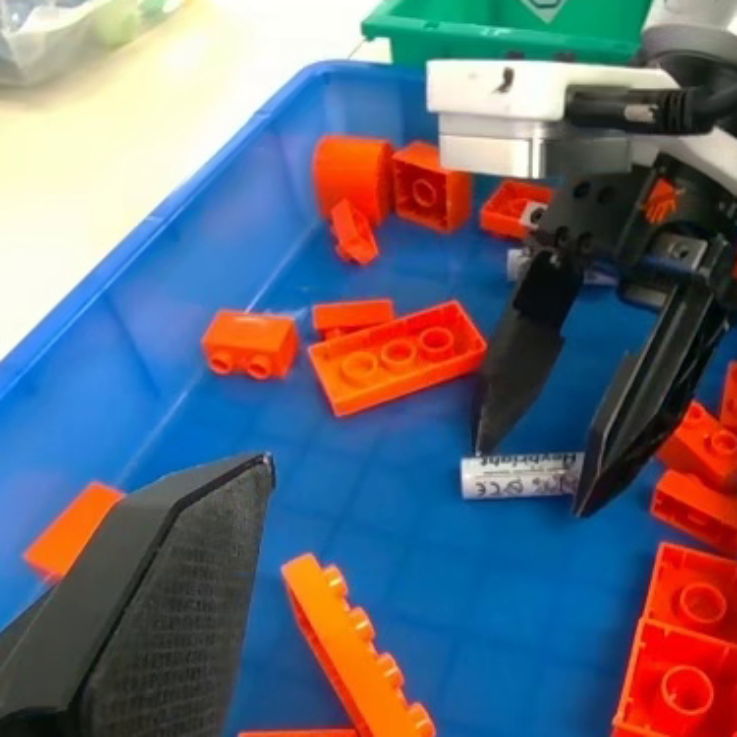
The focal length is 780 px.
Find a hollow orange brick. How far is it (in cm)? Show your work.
Pixel: (396, 728)
Edge pixels: (335, 689), (392, 657)
Size in the image = sqrt((392 - 335)**2 + (689 - 657)**2) = 65 px
Physical size ~ 1.6 cm
Distance = focal length * physical size / size in the image = 780 * 1.6 / 65 = 19.2 cm
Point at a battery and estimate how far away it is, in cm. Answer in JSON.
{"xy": [510, 474], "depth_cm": 24.7}
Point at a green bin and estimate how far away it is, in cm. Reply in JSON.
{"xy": [578, 10], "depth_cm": 42.5}
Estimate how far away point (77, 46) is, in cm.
48.1
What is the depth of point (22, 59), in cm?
45.5
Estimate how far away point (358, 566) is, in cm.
23.5
